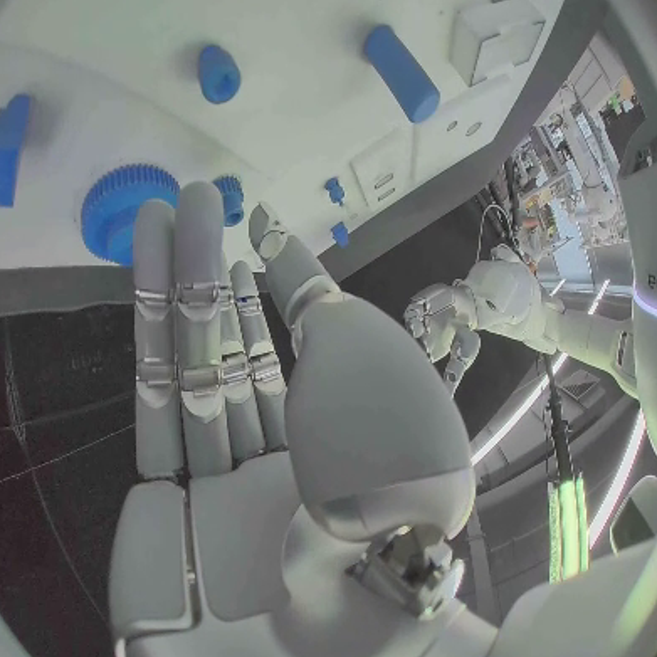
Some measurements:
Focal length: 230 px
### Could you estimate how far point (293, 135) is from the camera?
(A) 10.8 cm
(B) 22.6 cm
A

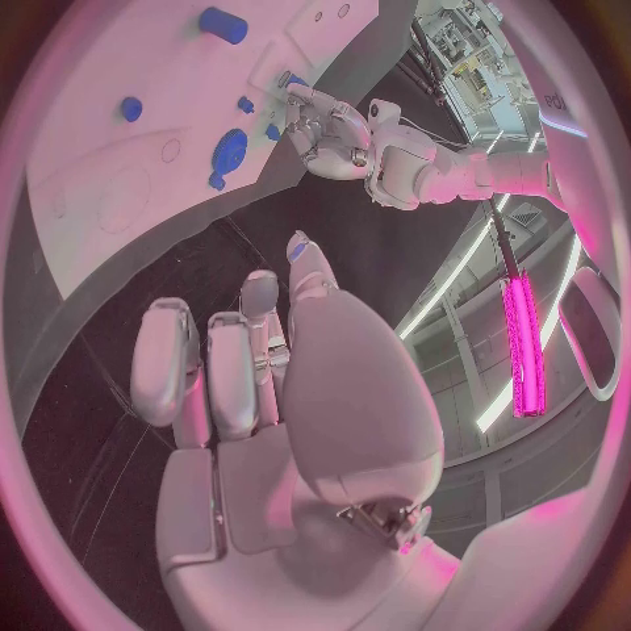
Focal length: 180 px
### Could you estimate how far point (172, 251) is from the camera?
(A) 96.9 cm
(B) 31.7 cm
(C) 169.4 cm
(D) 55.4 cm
D

